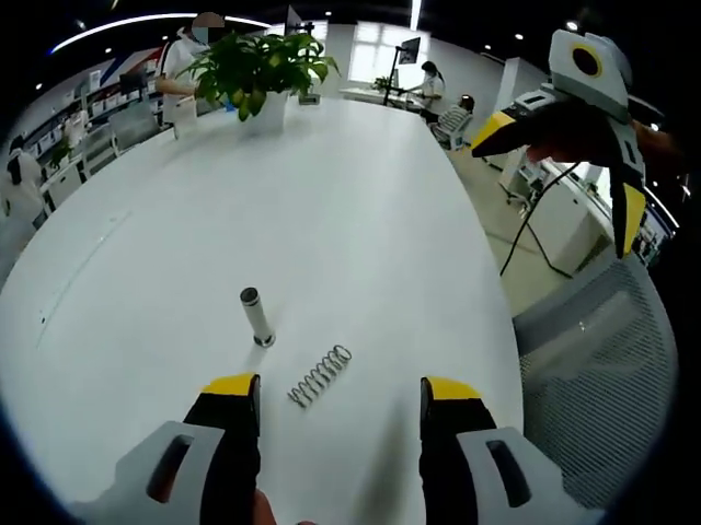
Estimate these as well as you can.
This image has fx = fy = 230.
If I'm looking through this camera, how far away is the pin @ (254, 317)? I'd estimate 13.4 cm.
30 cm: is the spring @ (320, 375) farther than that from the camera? no
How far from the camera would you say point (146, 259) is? Maybe 19.8 cm.
